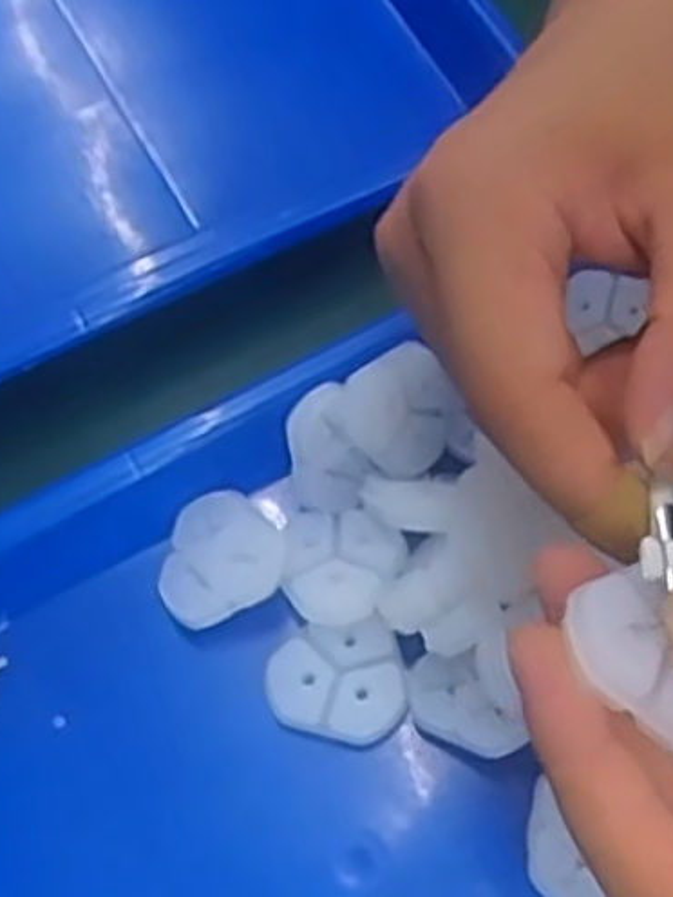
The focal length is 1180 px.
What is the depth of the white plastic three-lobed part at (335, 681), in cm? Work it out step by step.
Edges: (264, 681), (405, 681)
Physical size ≈ 3.8 cm
Size in pixels = 405 - 264 = 141 px
Distance = focal length · physical size / size in pixels = 1180 · 3.8 / 141 = 31.8 cm
